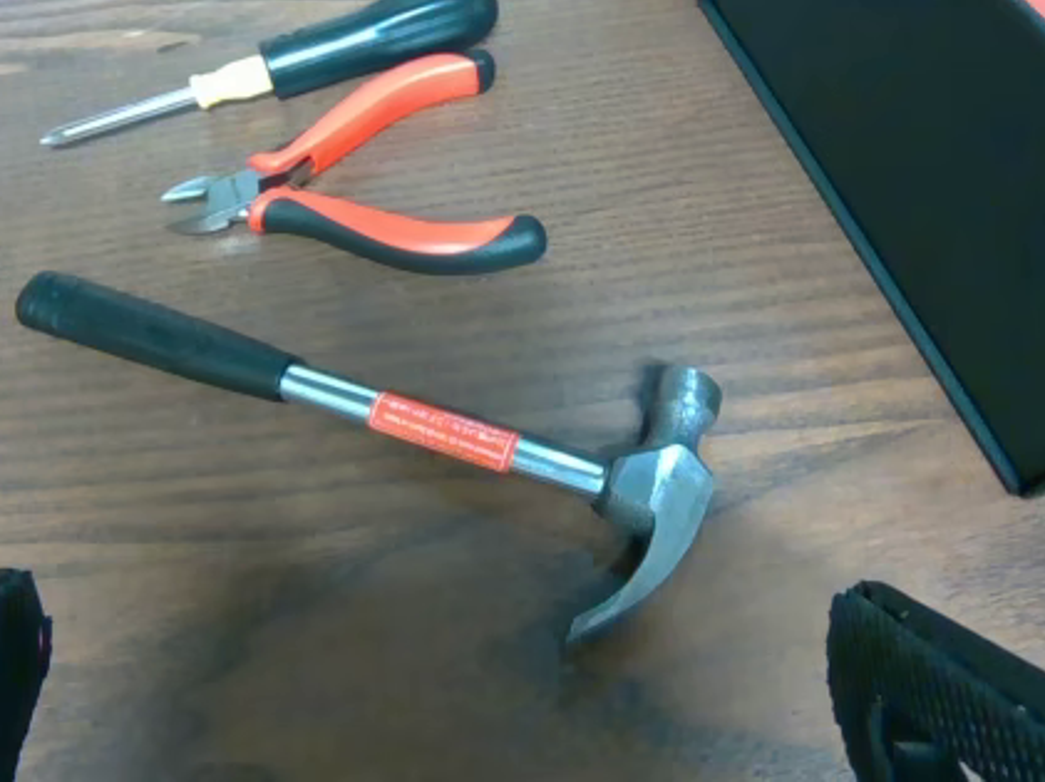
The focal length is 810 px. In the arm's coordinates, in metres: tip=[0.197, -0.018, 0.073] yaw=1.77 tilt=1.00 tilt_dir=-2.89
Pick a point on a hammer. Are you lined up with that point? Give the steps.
Hammer: at (646, 485)
Where the gripper would land if it went straight down: (466, 704)
Offset right in the image ≈ 0.039 m
Offset up in the image ≈ 0.041 m
Image right, in the arm's axes = (cos(yaw), sin(yaw)) = (cos(1.77), sin(1.77)) = (-0.198, 0.980)
Image up, in the arm's axes = (-sin(yaw), cos(yaw)) = (-0.980, -0.198)
Move = offset right × image right + offset up × image up = 0.039 × (-0.198, 0.980) + 0.041 × (-0.980, -0.198) = (-0.048, 0.030) m
New position = tip + move = (0.197, -0.018) + (-0.048, 0.030) = (0.149, 0.012) m
Length of the move = √((-0.048)² + 0.030²) = 0.057 m
Lined up (within 0.02 m)? 0.057 ≥ 0.02, so no
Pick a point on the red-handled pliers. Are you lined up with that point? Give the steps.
Red-handled pliers: at (420, 247)
Where the gripper would land if it went straight down: (466, 704)
Offset right in the image ≈ -0.012 m
Offset up in the image ≈ 0.108 m
Image right, in the arm's axes = (cos(yaw), sin(yaw)) = (cos(1.77), sin(1.77)) = (-0.198, 0.980)
Image up, in the arm's axes = (-sin(yaw), cos(yaw)) = (-0.980, -0.198)
Move = offset right × image right + offset up × image up = -0.012 × (-0.198, 0.980) + 0.108 × (-0.980, -0.198) = (-0.103, -0.033) m
New position = tip + move = (0.197, -0.018) + (-0.103, -0.033) = (0.094, -0.051) m
Length of the move = √((-0.103)² + (-0.033)²) = 0.108 m
Lined up (within 0.02 m)? 0.108 ≥ 0.02, so no
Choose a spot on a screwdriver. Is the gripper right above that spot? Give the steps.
Screwdriver: at (438, 13)
Where the gripper would land if it went straight down: (466, 704)
Offset right in the image ≈ -0.007 m
Offset up in the image ≈ 0.195 m
Image right, in the arm's axes = (cos(yaw), sin(yaw)) = (cos(1.77), sin(1.77)) = (-0.198, 0.980)
Image up, in the arm's axes = (-sin(yaw), cos(yaw)) = (-0.980, -0.198)
Move = offset right × image right + offset up × image up = -0.007 × (-0.198, 0.980) + 0.195 × (-0.980, -0.198) = (-0.190, -0.045) m
New position = tip + move = (0.197, -0.018) + (-0.190, -0.045) = (0.007, -0.063) m
Length of the move = √((-0.190)² + (-0.045)²) = 0.195 m
Lined up (within 0.02 m)? 0.195 ≥ 0.02, so no
